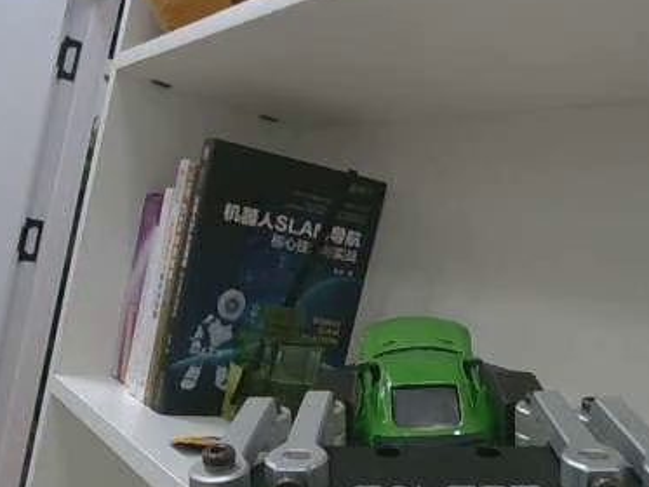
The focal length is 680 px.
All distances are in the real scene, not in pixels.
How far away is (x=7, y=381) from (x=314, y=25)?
6.169ft

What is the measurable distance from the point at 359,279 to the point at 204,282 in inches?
6.46

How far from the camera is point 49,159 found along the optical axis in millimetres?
2079

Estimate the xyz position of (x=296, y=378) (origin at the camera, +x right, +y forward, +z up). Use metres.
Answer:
(-0.023, 0.607, -0.118)

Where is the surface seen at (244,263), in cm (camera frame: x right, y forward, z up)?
(-7.5, 66.5, -1.9)

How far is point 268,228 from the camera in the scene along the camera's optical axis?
67.3cm

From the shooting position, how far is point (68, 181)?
6.949 ft

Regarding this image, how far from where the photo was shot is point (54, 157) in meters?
2.09

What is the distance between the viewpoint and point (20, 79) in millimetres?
2018

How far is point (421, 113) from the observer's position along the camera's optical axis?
666 mm

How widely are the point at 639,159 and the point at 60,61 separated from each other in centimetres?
195.0

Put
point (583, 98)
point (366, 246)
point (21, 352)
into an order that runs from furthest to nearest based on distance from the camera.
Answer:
1. point (21, 352)
2. point (366, 246)
3. point (583, 98)

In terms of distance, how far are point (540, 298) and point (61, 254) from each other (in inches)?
70.62

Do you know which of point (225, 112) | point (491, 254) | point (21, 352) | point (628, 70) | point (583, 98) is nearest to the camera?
point (628, 70)

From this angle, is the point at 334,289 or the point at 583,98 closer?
the point at 583,98

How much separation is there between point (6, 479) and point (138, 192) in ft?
5.35

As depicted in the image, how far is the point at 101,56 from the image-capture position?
6.971 feet

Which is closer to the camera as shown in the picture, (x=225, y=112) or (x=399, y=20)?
(x=399, y=20)

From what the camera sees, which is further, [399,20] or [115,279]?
[115,279]

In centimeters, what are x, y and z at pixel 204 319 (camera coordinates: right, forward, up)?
(-11.1, 65.2, -7.1)

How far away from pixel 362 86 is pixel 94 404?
378 mm

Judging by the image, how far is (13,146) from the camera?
6.612 feet

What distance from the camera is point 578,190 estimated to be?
52.2cm
